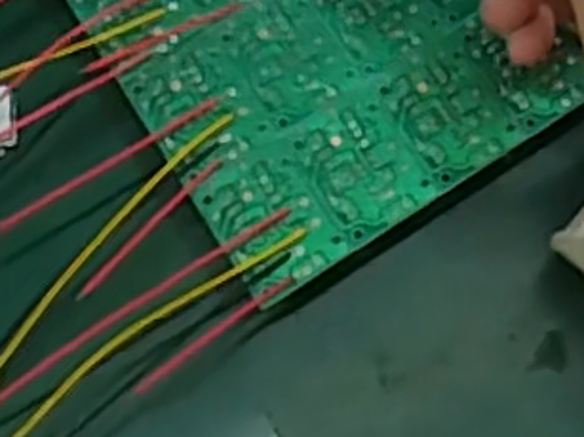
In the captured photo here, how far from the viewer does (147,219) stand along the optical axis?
0.290m

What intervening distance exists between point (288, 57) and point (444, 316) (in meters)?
0.076

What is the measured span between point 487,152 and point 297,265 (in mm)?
54

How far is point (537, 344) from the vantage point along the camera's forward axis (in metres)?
0.283

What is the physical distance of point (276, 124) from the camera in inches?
11.46

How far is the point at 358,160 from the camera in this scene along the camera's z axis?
0.937ft

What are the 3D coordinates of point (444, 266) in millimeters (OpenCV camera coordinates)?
(38, 12, 288)

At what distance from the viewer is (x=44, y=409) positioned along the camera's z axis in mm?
290

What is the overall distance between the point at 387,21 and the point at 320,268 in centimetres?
6.6

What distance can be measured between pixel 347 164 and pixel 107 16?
2.92 inches

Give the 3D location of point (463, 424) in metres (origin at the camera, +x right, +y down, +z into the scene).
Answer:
(0.042, 0.050, 0.281)

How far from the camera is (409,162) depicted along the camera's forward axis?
0.932 feet

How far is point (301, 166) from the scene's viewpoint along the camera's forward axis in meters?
0.287

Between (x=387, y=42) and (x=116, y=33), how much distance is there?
0.227 ft

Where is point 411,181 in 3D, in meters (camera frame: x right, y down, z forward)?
(0.029, -0.009, 0.283)

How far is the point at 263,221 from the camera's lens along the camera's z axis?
11.21 inches

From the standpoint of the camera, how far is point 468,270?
0.944 feet
